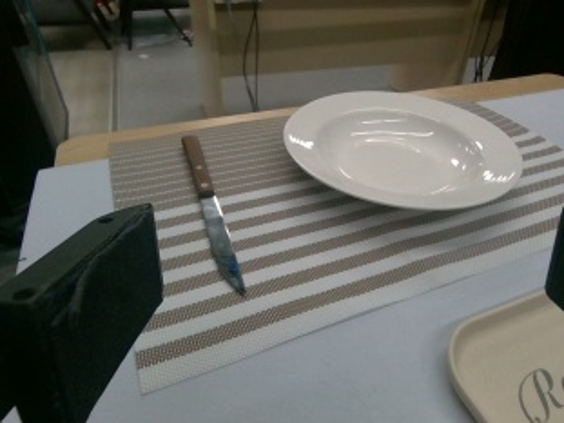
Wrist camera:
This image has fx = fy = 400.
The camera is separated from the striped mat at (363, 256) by 28.2 cm.
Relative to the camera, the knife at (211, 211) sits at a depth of 31.7 cm.
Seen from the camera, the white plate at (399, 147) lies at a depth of 39.2 cm.
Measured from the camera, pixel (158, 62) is 260.0 cm away.
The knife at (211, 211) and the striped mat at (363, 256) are 12.4 cm apart.
